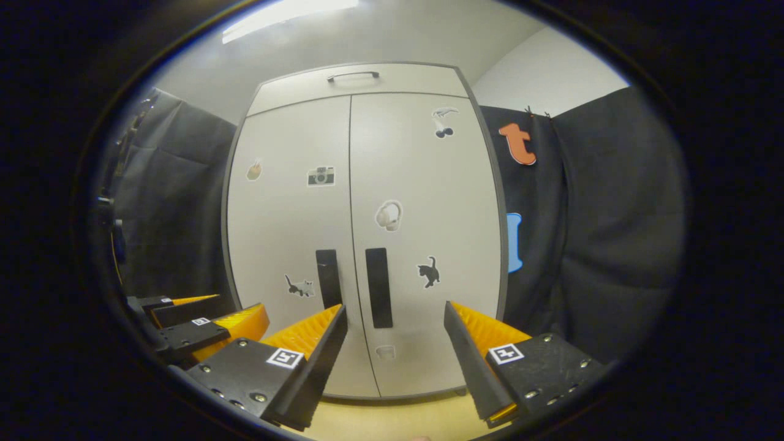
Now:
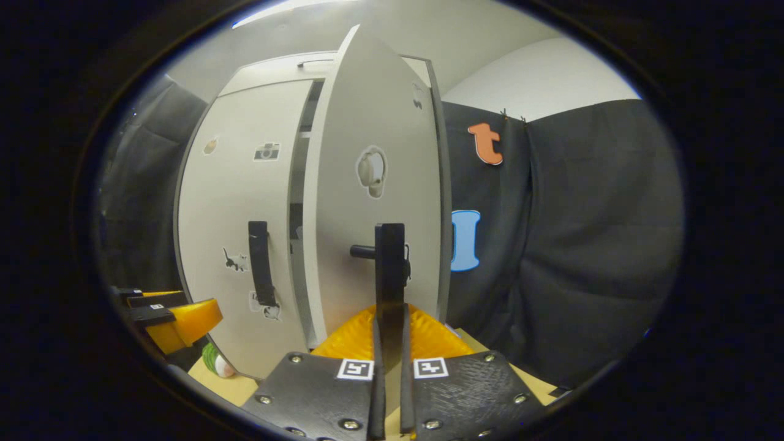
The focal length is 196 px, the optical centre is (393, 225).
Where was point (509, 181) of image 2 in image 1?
[544, 180]
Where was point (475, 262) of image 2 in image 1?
[519, 264]
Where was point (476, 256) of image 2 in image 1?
[519, 258]
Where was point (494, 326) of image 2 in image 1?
[537, 326]
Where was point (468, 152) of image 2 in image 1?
[503, 154]
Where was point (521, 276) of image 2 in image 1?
[561, 273]
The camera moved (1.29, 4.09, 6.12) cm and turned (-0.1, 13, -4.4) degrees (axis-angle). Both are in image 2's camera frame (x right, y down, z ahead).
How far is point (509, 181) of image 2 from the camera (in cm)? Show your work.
Match in image 1: (544, 180)
Lens distortion: too large to triangulate
Depth by eye: about 72.8 cm
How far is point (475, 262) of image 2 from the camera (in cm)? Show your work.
Match in image 1: (519, 264)
Lens distortion: too large to triangulate
Depth by eye: about 69.4 cm
